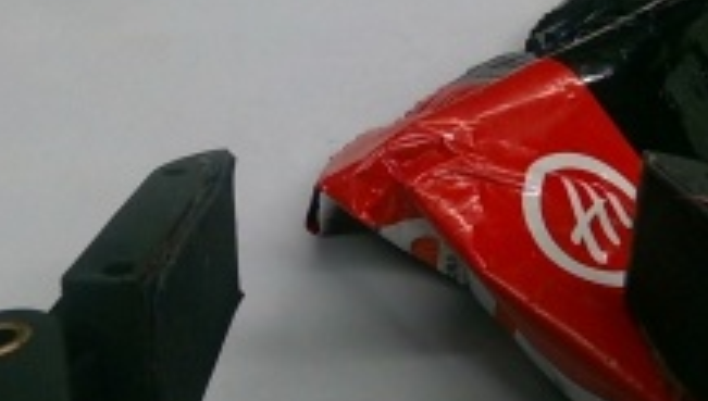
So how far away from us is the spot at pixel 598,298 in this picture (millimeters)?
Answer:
It's 109 mm away.
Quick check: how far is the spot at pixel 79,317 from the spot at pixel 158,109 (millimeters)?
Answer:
~108 mm
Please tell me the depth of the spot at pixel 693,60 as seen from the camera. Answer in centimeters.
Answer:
About 14.1 cm from the camera.
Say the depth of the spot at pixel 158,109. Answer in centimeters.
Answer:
Roughly 16.9 cm from the viewpoint.
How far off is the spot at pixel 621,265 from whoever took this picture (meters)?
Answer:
Approximately 0.113 m.
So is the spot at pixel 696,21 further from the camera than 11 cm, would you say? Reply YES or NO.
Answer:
YES
